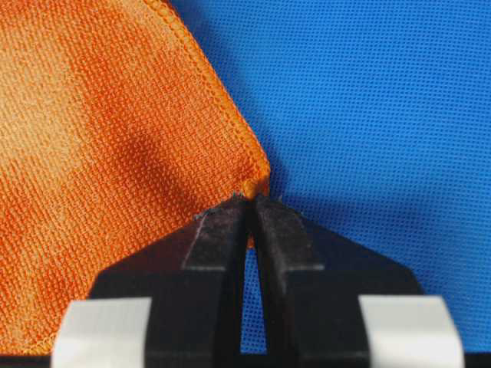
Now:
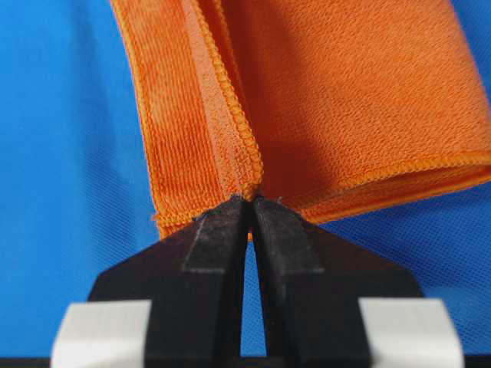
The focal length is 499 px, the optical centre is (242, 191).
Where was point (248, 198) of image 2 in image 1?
moved
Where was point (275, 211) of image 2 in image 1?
on the gripper
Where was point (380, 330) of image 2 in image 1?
on the gripper
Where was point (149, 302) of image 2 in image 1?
on the gripper
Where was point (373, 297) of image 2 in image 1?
on the gripper
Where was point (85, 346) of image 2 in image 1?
on the gripper
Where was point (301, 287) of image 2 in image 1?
on the gripper
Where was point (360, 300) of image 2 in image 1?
on the gripper
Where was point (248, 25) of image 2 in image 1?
out of view
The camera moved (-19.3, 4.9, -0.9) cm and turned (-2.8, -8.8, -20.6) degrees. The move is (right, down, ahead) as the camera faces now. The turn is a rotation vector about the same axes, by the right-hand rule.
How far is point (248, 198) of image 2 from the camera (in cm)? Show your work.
In image 1: it moved, so can't triangulate
Depth ≈ 15.2 cm
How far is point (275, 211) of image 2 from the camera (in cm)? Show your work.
In image 1: it moves with the camera, so can't triangulate
Depth ≈ 13.8 cm
